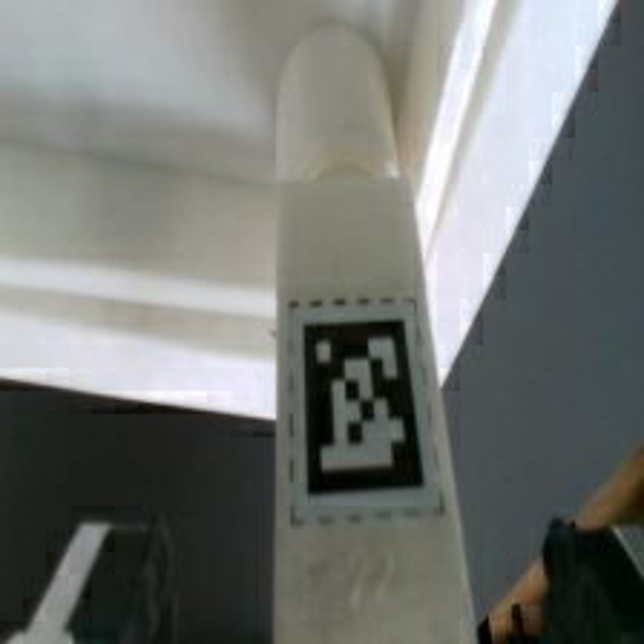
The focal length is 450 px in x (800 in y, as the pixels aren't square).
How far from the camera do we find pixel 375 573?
0.233 ft

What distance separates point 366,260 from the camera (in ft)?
0.30

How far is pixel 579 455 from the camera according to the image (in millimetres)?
246

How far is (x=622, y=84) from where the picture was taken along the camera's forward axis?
14.0 cm

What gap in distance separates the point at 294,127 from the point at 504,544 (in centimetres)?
24.3

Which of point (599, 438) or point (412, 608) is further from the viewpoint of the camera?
point (599, 438)

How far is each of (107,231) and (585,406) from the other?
21.4 centimetres

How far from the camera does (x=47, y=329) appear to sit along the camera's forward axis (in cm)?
13.5

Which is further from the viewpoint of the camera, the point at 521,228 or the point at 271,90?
the point at 521,228

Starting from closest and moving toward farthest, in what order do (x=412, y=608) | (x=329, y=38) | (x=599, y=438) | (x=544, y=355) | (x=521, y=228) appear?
(x=412, y=608) < (x=329, y=38) < (x=521, y=228) < (x=544, y=355) < (x=599, y=438)

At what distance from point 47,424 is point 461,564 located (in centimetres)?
19.6

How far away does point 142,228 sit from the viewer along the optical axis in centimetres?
13.2

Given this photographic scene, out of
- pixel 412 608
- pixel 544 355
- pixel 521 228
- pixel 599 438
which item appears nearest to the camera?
pixel 412 608

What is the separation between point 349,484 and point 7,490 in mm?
224

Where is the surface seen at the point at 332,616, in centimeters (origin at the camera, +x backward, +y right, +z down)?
(-6.9, 0.1, 2.5)

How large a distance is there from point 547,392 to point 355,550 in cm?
17.3

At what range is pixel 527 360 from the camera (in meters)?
0.20

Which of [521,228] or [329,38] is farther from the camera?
[521,228]

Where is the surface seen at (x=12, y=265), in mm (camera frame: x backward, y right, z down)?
(-123, -85, -8)

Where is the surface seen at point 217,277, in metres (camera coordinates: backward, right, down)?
(-0.131, -0.032, -0.006)

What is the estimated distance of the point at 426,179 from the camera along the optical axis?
117mm

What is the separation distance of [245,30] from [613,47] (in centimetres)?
10.7

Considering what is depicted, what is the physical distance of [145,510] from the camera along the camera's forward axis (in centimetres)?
24.3
